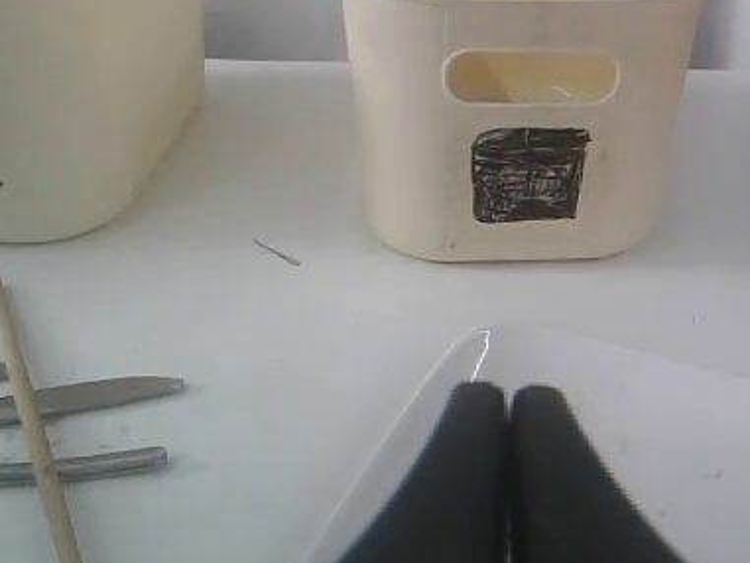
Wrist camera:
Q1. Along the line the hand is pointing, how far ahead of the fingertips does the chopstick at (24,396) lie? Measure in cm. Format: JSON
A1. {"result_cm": 22.1}

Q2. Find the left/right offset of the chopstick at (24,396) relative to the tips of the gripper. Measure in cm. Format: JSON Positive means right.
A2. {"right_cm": -17.7}

